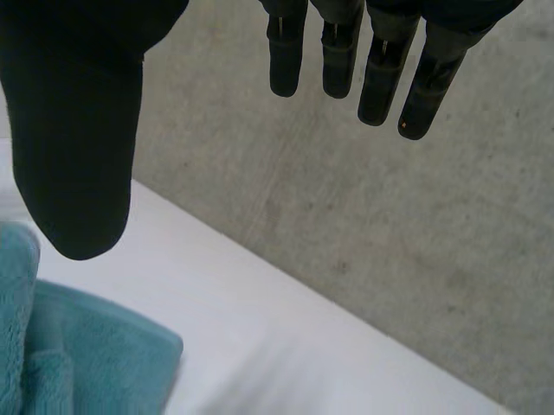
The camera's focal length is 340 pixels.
**Question:** Point (x=319, y=315) is how far from the camera? Give it in m.
**Answer:** 0.616

**Question:** Check if point (x=206, y=131) is closer to camera than point (x=18, y=207). Write 1 for yes and 0 for no.
**Answer:** 0

**Question:** Say the depth of point (x=351, y=263). Give it in m.
**Answer:** 0.664

**Question:** What is the depth value of point (x=153, y=117)? Give it in m.
**Answer:** 0.824

